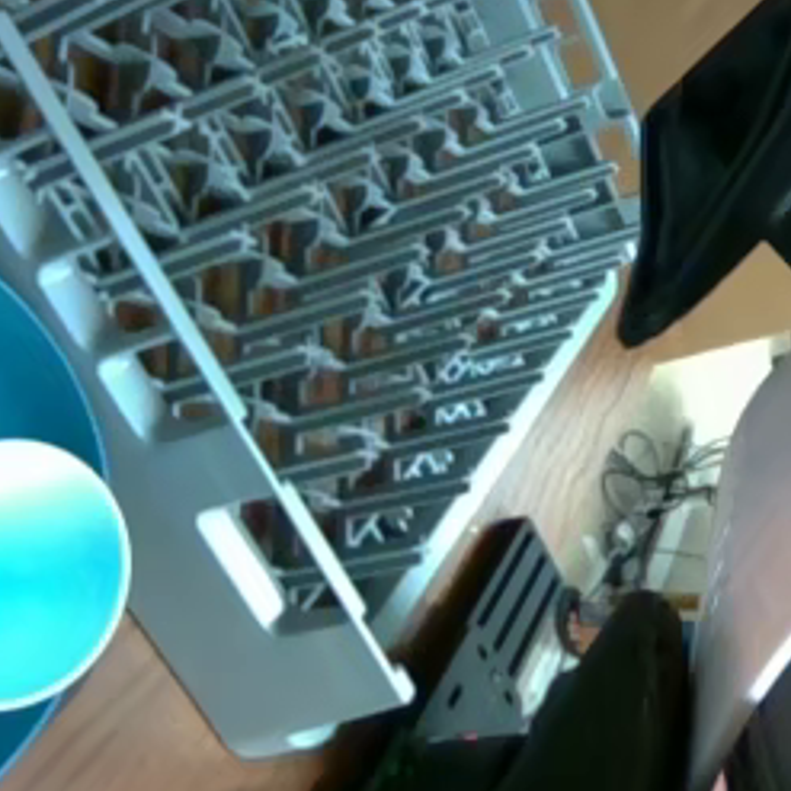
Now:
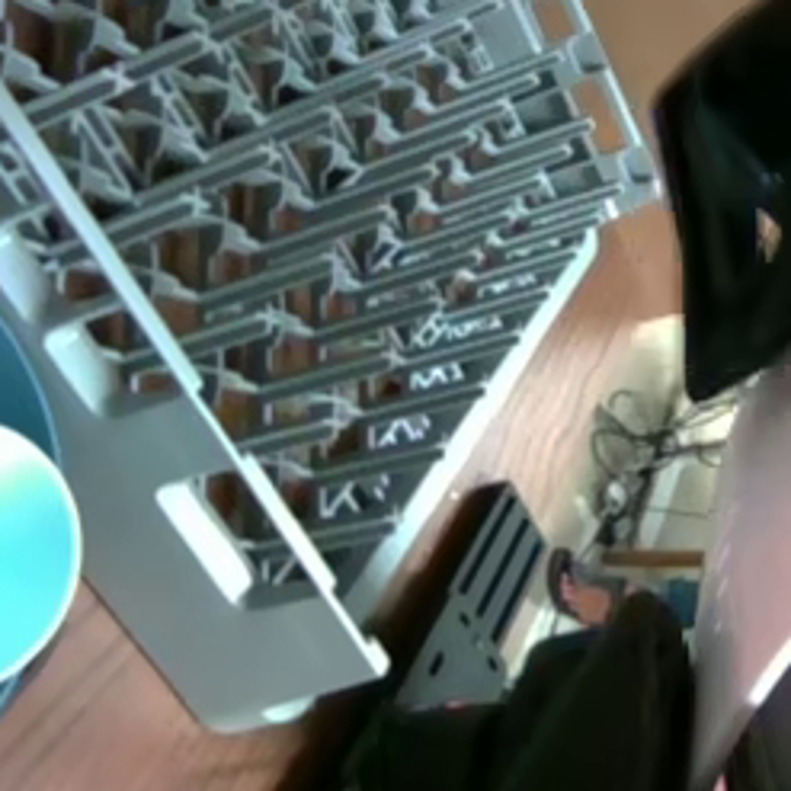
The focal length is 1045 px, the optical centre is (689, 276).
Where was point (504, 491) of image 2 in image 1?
[522, 527]
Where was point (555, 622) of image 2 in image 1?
[561, 662]
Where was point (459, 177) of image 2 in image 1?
[485, 217]
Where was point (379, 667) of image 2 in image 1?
[404, 694]
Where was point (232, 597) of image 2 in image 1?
[264, 622]
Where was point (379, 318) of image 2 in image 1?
[407, 354]
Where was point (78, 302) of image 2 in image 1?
[128, 333]
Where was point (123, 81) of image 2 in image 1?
[180, 121]
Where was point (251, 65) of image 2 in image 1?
[292, 107]
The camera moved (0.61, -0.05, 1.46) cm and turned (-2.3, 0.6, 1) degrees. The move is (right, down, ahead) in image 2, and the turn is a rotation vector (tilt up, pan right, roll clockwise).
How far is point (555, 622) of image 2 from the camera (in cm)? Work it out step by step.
In image 1: (561, 662)
Lens distortion: small
Corrected for the turn = (561, 662) rotated by (2.3, -0.6, -1) degrees = (558, 618)
Shift in y = 618 - 622 = -4 px, too small to triangulate
Depth ≈ 71.6 cm
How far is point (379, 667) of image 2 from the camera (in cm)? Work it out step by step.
In image 1: (404, 694)
Lens distortion: small
Corrected for the turn = (404, 694) rotated by (2.3, -0.6, -1) degrees = (404, 652)
Shift in x = 404 - 379 = 25 px
Pixels from centre = 404 - 689 = -285 px
Depth = (focal length * move right - pixels from centre * move ahead) / shift = (1045 * 0.61 - (-285) * 1.46) / 25 = (637.45 - (-416.1)) / 25 = 1053.55 / 25 = 42.1 cm
